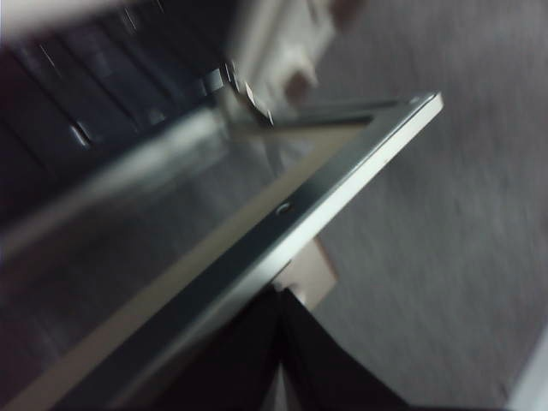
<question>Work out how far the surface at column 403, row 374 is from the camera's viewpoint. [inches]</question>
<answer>~11.7 in</answer>
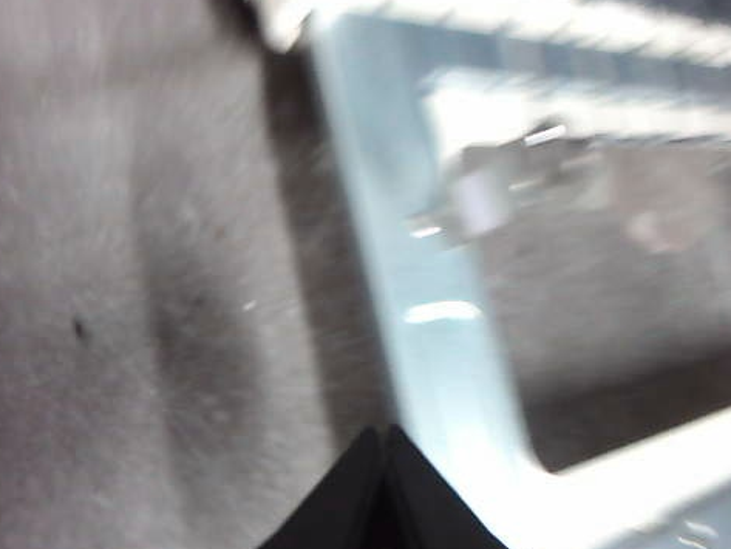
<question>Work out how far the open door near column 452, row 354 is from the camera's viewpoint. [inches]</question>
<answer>~6.5 in</answer>
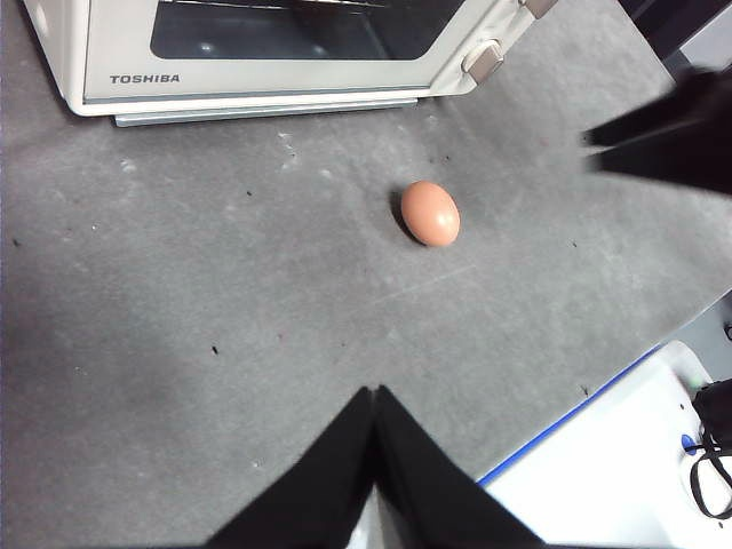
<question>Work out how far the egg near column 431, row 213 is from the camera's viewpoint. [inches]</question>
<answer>~16.8 in</answer>
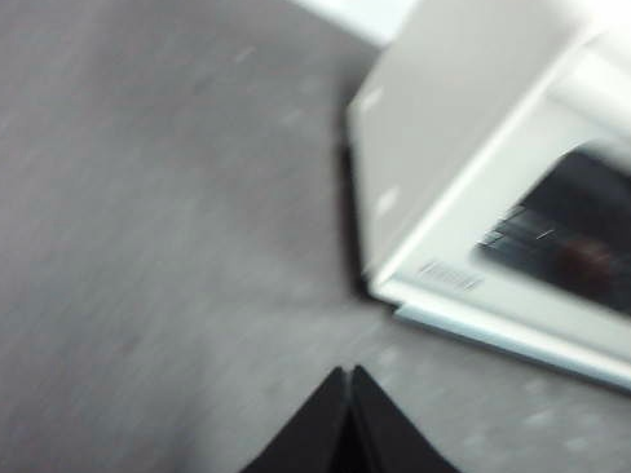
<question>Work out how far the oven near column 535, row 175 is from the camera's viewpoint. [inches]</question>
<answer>~11.5 in</answer>
